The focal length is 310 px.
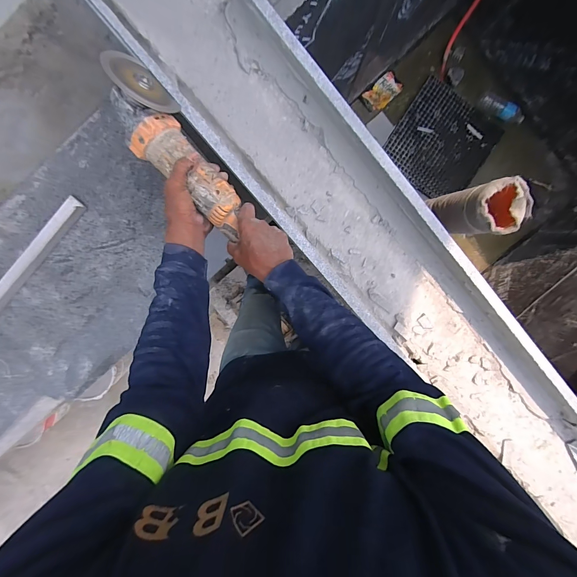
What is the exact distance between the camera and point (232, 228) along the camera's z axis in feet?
1.677

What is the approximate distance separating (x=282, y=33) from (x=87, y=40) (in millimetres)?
441

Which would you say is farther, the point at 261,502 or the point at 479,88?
the point at 479,88

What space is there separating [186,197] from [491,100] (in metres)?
1.626

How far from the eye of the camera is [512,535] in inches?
7.84

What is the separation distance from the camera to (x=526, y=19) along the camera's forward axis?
1156 millimetres

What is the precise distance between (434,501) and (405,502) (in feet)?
0.077

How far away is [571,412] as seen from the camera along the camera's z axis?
560mm

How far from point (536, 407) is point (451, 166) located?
128.9 cm

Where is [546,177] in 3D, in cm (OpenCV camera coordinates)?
(131.0, -56.3, 148.6)

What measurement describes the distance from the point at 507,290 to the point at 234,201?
139.3cm

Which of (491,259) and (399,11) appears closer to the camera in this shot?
(399,11)

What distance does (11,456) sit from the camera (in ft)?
6.094

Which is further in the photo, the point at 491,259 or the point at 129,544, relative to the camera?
the point at 491,259

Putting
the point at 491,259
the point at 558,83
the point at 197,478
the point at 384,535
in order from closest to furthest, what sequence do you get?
1. the point at 384,535
2. the point at 197,478
3. the point at 558,83
4. the point at 491,259

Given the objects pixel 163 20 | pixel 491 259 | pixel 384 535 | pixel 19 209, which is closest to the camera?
pixel 384 535

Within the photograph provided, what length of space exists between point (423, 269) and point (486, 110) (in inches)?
53.94

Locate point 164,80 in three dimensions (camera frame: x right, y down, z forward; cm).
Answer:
(-18.9, -31.9, 48.2)

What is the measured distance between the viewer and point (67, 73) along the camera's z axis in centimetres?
67.5

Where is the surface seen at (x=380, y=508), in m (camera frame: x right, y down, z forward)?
(0.068, 0.161, 0.223)

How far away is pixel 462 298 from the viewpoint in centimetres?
57.9

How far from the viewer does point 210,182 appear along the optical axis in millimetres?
480

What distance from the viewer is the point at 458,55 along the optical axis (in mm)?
1397
